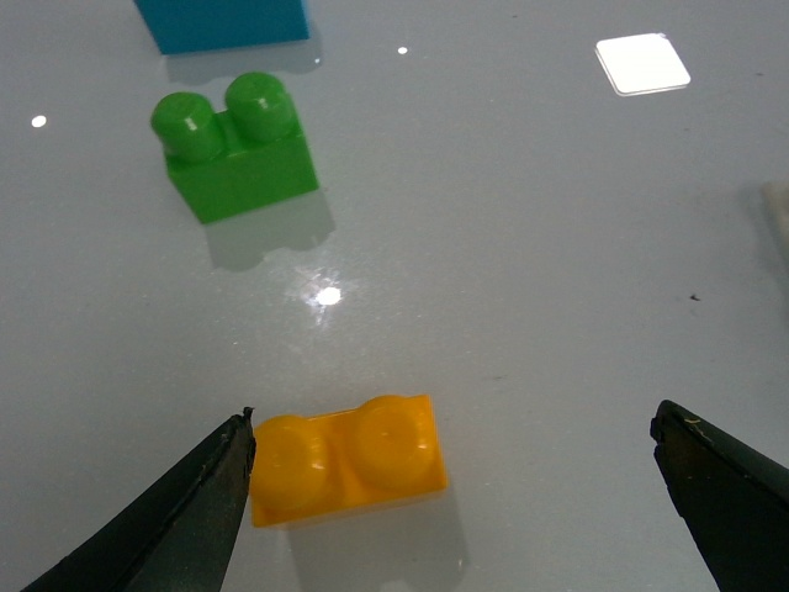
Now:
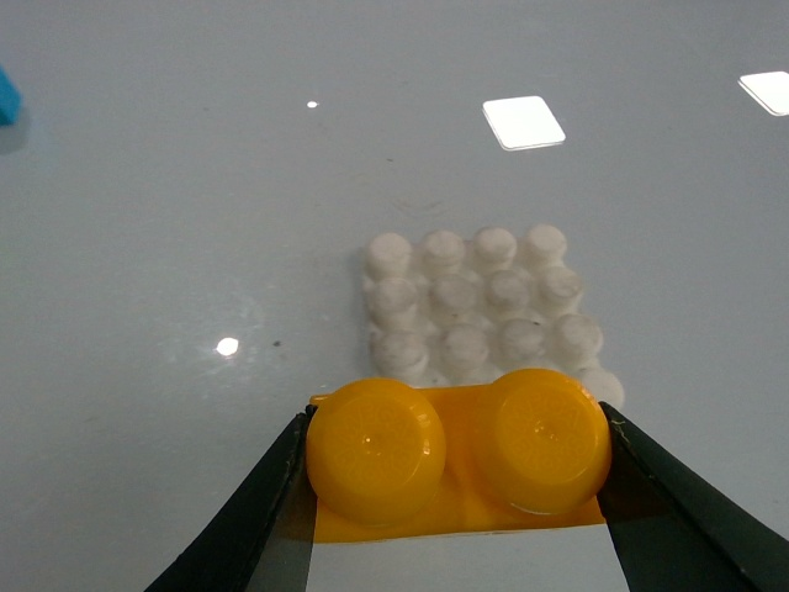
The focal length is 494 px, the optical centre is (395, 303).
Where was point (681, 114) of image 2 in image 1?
out of view
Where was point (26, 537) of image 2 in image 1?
[465, 508]
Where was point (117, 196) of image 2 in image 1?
[442, 120]
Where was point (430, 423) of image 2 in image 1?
moved
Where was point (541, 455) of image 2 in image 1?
moved
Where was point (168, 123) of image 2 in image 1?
[471, 35]
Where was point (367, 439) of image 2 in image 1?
moved
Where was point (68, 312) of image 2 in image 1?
[430, 253]
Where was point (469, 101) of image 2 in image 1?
out of view
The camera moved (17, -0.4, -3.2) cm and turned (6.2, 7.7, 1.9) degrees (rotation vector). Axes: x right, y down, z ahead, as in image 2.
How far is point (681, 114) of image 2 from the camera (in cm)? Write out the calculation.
In image 1: out of view, so can't triangulate
Depth by eye ≈ 41.7 cm
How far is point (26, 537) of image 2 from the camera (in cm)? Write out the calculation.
In image 1: (465, 508)
Lens distortion: small
Corrected for the turn = (465, 508) rotated by (-6.2, -7.7, -1.9) degrees = (408, 570)
Parallax in x = 408 - 26 = 382 px
Pixels from centre = 408 - 395 = 13 px
Depth = (focal length × move right - pixels from centre × move ahead) / parallax = (494 × 17 - 13 × (-3.2)) / 382 = (8398 - (-41.6)) / 382 = 8439.6 / 382 = 22.1 cm
